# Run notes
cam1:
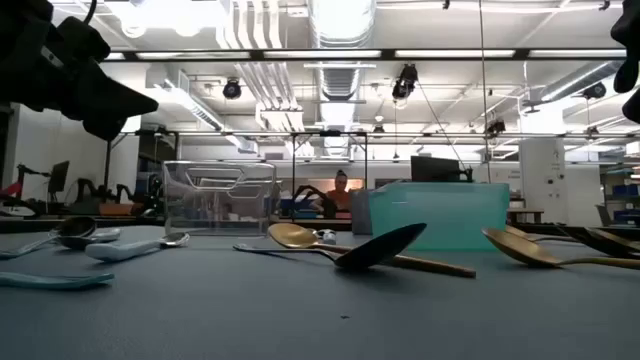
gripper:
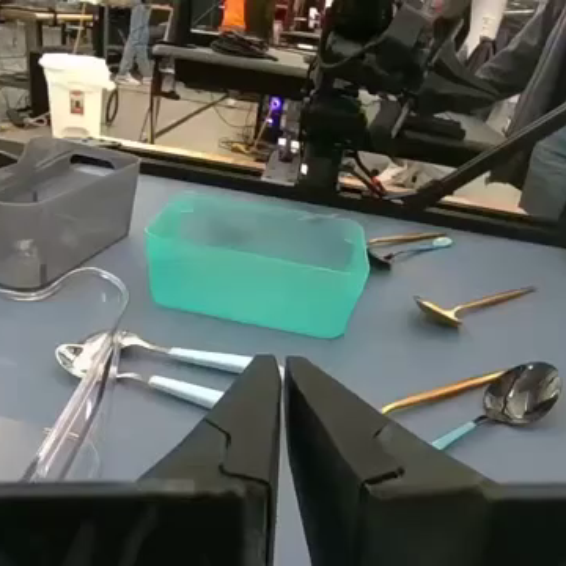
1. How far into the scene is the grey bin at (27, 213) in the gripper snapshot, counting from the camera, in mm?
400 mm
